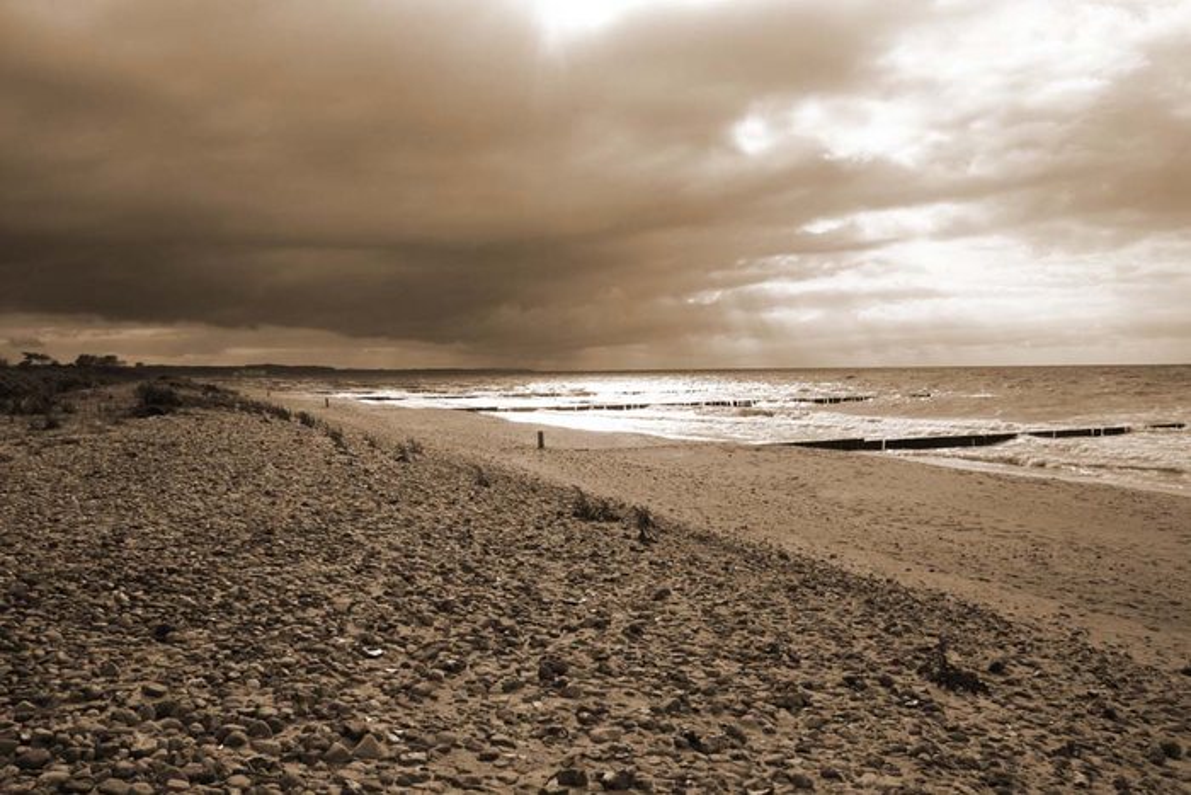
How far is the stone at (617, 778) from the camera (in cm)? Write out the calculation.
Edge pixels: (599, 780), (635, 780)
Real size ≈ 27.2 cm
Apparent size = 635 − 599 = 36 px
Focal length ≈ 750 px
Distance = focal length × real size / apparent size = 750 × 27.2 / 36 = 566.7 cm
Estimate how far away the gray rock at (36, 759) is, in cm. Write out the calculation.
Edge pixels: (16, 759), (51, 759)
Real size ≈ 22.3 cm
Apparent size = 51 − 16 = 35 px
Distance = focal length × real size / apparent size = 750 × 22.3 / 35 = 477.9 cm
